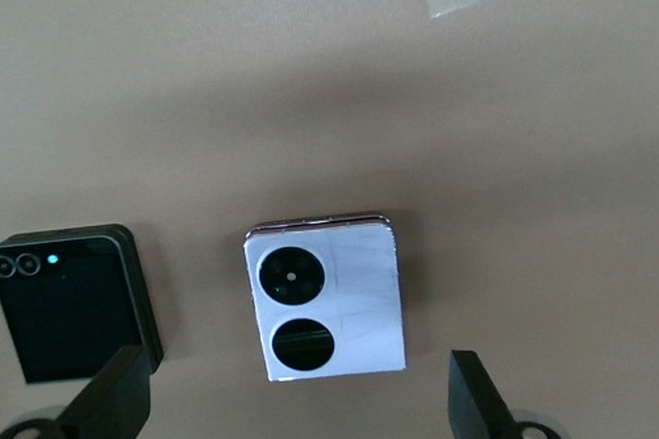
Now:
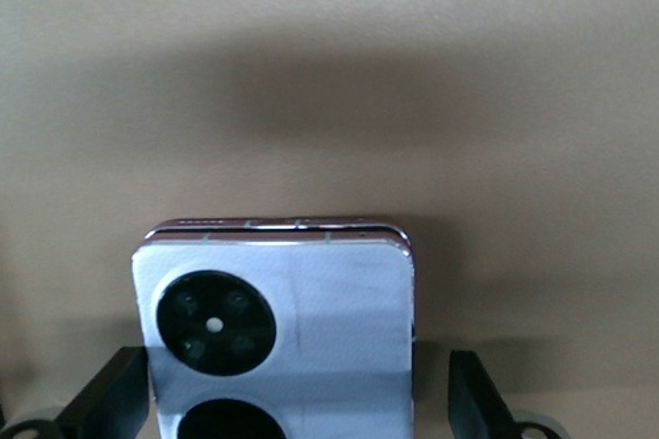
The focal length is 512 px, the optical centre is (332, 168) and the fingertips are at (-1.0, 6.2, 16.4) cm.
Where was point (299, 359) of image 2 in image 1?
[337, 292]
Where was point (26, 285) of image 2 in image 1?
[177, 269]
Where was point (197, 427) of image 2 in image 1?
[283, 337]
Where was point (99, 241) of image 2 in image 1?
[220, 238]
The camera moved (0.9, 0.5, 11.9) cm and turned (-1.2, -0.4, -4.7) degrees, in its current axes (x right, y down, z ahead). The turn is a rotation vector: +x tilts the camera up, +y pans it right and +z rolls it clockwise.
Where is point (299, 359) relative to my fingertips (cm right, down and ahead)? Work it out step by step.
Same point in image 1: (337, 292)
Lens distortion: small
With the camera's turn undone = (337, 292) rotated by (1.2, 0.4, 4.7) degrees = (331, 281)
Parallax in y = 281 - 359 = -78 px
Pixels from centre = 281 - 168 = 113 px
Depth = (focal length * move down - pixels from centre * move ahead) / parallax = (512 * 0.5 - 113 * 11.9) / (-78) = (256 - 1344.7) / (-78) = -1088.7 / (-78) = 14.0 cm
Right of the camera = (x - centre x) * depth / focal length = (299 - 332) * 14.0 / 512 = -0.9 cm
Down from the camera = (y - centre y) * depth / focal length = (359 - 168) * 14.0 / 512 = 5.2 cm
From the fingertips = (right, down, depth) - fingertips = (-0.9, 5.2, 14.0) - (-1.0, 6.2, 16.4) = (0.1, -1.0, -2.4) cm
Would the fingertips close on that exact spot? maybe
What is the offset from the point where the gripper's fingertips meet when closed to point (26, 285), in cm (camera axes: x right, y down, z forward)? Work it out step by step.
Same point in image 1: (177, 269)
Lens distortion: small
With the camera's turn undone = (177, 269) rotated by (1.2, 0.4, 4.7) degrees = (174, 245)
Parallax in x = 174 - 26 = 148 px
Pixels from centre = 174 - 332 = -158 px
Depth = (focal length * move right - pixels from centre * move ahead) / parallax = (512 * 0.9 - (-158) * 11.9) / 148 = (460.8 - (-1880.2)) / 148 = 2341 / 148 = 15.8 cm
Right of the camera: about -9.6 cm
Down from the camera: about 3.7 cm
From the fingertips = (right, down, depth) - fingertips = (-9.6, 3.7, 15.8) - (-1.0, 6.2, 16.4) = (-8.6, -2.5, -0.6) cm
Would the fingertips close on that exact spot? no
